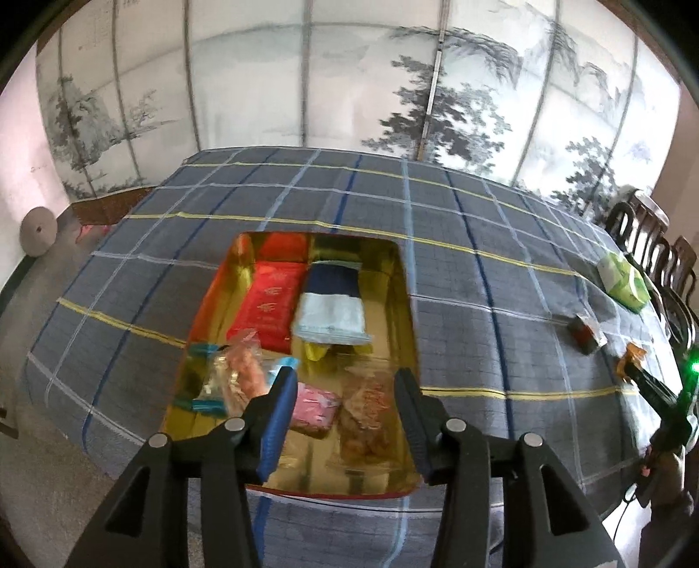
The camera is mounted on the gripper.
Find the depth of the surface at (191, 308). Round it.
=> 0.26 metres.
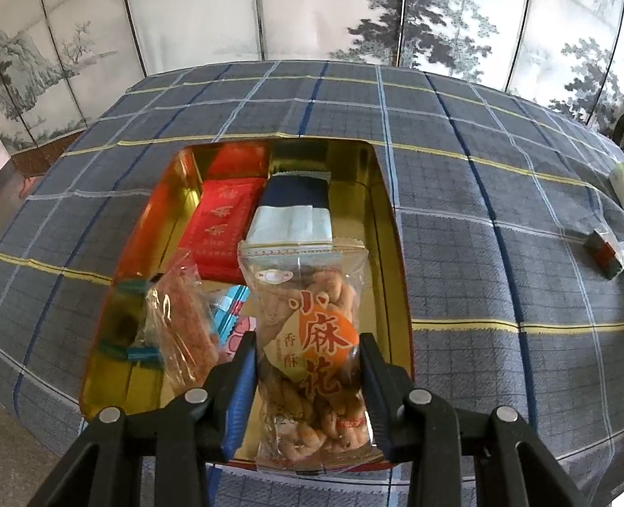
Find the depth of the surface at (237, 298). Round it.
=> 0.18 metres.
